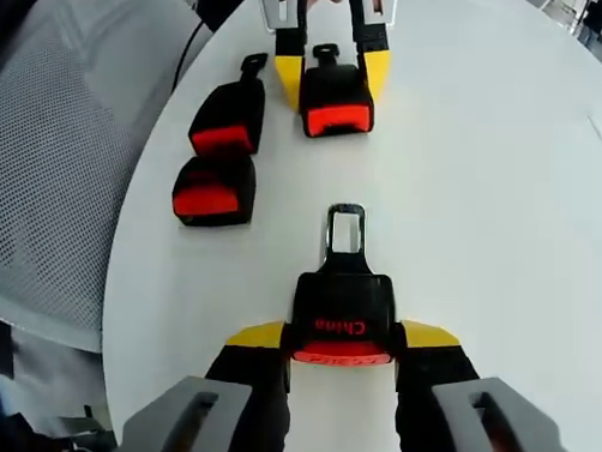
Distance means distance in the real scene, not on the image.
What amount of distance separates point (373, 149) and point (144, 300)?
0.659ft

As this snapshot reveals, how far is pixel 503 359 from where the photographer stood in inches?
4.22

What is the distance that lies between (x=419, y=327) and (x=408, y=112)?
0.181 meters

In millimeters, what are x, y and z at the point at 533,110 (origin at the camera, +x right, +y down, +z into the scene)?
(281, -143, 189)

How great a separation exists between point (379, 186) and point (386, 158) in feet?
0.084

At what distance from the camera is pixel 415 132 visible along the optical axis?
182 mm

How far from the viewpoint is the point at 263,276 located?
0.491 feet

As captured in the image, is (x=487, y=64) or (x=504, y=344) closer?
(x=504, y=344)

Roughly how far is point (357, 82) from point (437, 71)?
0.141 meters

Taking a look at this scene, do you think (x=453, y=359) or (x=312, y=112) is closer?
(x=453, y=359)

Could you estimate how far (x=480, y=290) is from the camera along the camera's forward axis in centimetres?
12.8

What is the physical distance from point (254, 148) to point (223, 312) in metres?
0.112

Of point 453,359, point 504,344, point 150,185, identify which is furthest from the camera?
point 150,185

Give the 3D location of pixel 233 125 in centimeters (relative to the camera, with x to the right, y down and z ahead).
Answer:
(-4.7, -6.7, 15.9)

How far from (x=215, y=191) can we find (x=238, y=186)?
15 millimetres

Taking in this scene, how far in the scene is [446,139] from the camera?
17.7 centimetres

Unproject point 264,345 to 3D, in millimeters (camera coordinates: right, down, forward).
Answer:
(-15, 45, 88)

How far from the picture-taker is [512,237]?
137 millimetres

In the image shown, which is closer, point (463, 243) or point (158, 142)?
point (463, 243)

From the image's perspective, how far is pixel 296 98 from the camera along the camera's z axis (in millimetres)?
180

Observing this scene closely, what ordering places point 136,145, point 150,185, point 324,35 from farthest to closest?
point 324,35
point 136,145
point 150,185

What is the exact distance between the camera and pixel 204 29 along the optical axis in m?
0.289

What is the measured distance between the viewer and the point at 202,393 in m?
0.060
